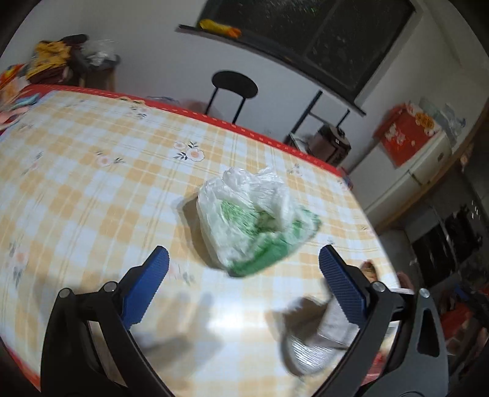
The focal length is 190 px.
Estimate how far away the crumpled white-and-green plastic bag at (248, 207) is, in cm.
26.2
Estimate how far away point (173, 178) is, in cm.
30.0
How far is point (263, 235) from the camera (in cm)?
23.3
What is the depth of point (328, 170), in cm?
56.5
